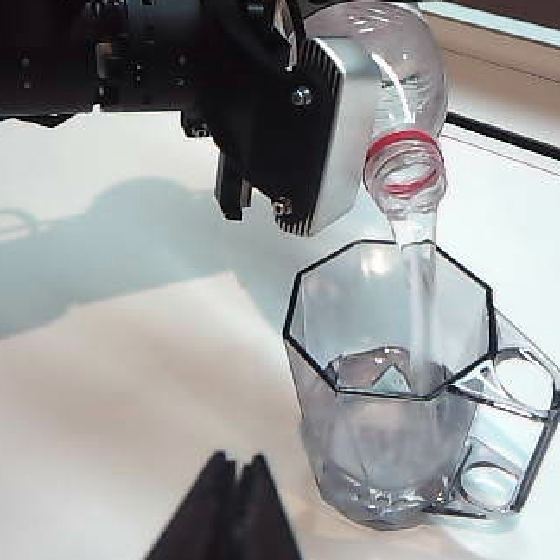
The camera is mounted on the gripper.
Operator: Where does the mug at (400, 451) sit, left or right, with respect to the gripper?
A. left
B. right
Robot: B. right
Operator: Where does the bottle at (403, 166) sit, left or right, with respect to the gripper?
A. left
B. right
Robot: B. right
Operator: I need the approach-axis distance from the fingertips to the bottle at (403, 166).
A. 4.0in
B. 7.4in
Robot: B. 7.4in
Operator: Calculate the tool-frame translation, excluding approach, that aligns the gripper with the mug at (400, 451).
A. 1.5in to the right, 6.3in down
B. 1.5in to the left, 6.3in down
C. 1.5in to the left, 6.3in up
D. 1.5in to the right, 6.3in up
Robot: A. 1.5in to the right, 6.3in down
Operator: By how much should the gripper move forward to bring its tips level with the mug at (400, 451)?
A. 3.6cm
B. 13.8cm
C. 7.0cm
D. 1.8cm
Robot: B. 13.8cm
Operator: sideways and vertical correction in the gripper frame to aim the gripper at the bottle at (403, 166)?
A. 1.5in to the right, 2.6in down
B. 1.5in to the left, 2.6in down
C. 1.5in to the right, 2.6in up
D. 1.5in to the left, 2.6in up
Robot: A. 1.5in to the right, 2.6in down
